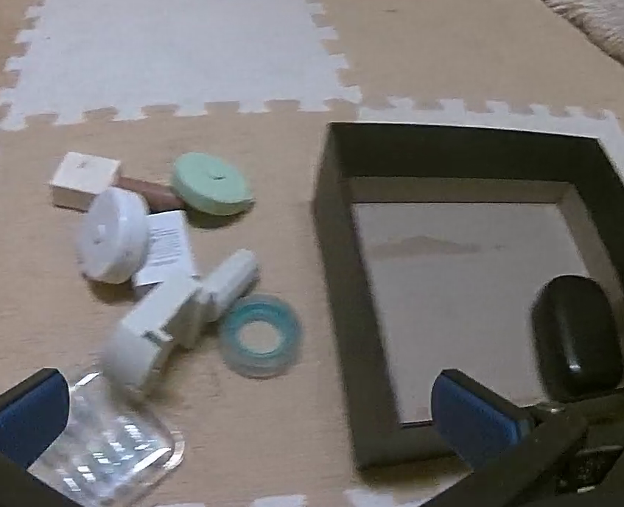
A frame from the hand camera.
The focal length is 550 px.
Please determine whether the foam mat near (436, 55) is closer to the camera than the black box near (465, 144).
no

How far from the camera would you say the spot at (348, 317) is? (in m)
Close to 0.278 meters.

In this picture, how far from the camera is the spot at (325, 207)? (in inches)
Close to 12.5 inches.

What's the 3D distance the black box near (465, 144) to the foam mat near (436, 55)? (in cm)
~20.3 centimeters

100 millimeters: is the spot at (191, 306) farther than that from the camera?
yes

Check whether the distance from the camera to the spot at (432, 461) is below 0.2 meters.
no

